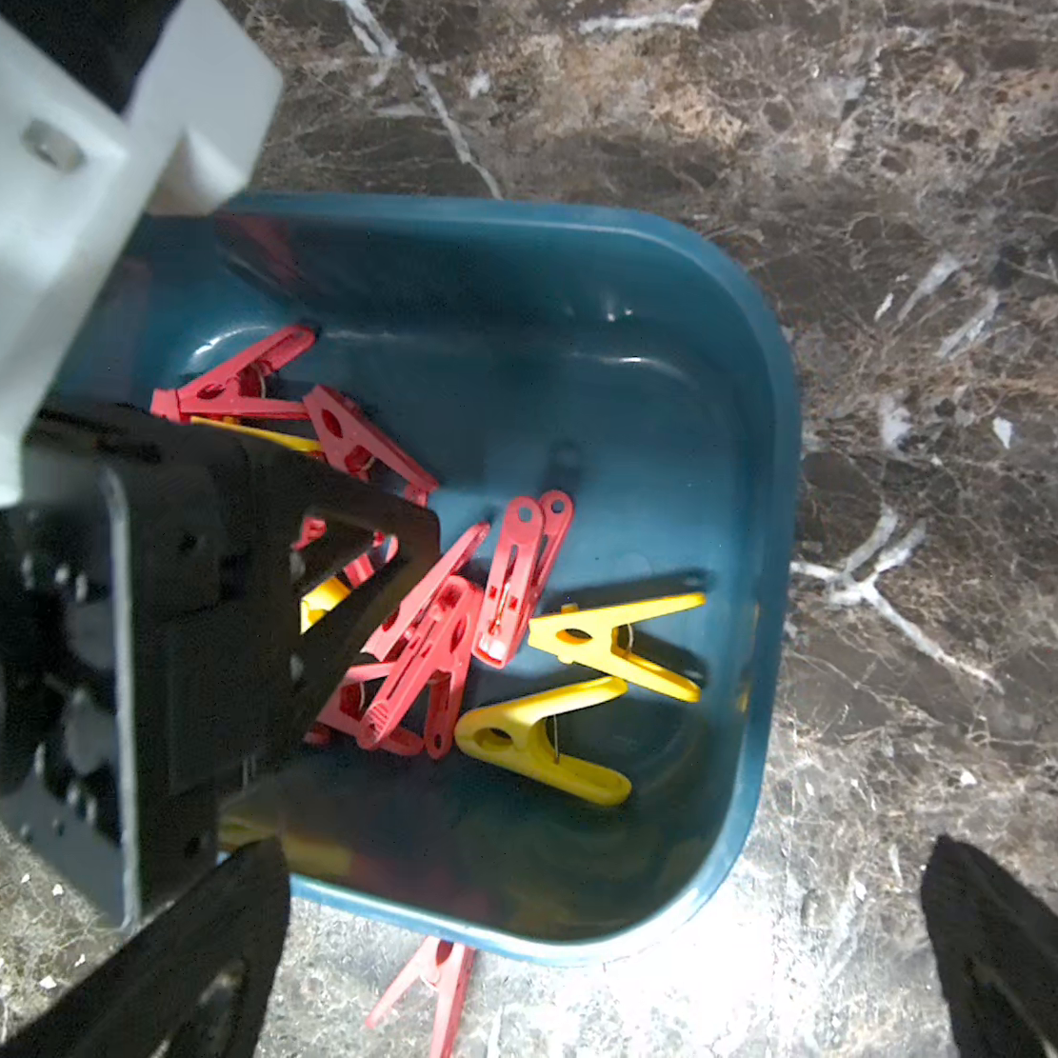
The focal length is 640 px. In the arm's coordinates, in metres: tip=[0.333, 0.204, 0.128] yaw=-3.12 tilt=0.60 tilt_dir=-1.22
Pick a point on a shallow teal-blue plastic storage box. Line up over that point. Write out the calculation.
Shallow teal-blue plastic storage box: at (556, 346)
Where the gripper would land: (680, 712)
Error right in the image ≈ -0.040 m
Error up in the image ≈ 0.112 m
Image right, in the arm's axes = (cos(yaw), sin(yaw)) = (cos(-3.12), sin(-3.12)) = (-1.000, -0.022)
Image up, in the arm's axes = (-sin(yaw), cos(yaw)) = (0.022, -1.000)
Move = error right · image right + error up · image up = -0.040 · (-1.000, -0.022) + 0.112 · (0.022, -1.000) = (0.042, -0.111) m
Goal = tip + move = (0.333, 0.204) + (0.042, -0.111) = (0.375, 0.093) m
Length of the move = √(0.042² + (-0.111)²) = 0.119 m
Already lined up (within 0.02 m)? 0.119 ≥ 0.02, so no
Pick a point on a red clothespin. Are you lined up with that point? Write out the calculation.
Red clothespin: at (537, 524)
Where the gripper would land: (680, 712)
Error right in the image ≈ -0.043 m
Error up in the image ≈ 0.055 m
Image right, in the arm's axes = (cos(yaw), sin(yaw)) = (cos(-3.12), sin(-3.12)) = (-1.000, -0.022)
Image up, in the arm's axes = (-sin(yaw), cos(yaw)) = (0.022, -1.000)
Move = error right · image right + error up · image up = -0.043 · (-1.000, -0.022) + 0.055 · (0.022, -1.000) = (0.044, -0.054) m
Goal = tip + move = (0.333, 0.204) + (0.044, -0.054) = (0.377, 0.150) m
Length of the move = √(0.044² + (-0.054)²) = 0.070 m
Lined up (within 0.02 m)? 0.070 ≥ 0.02, so no
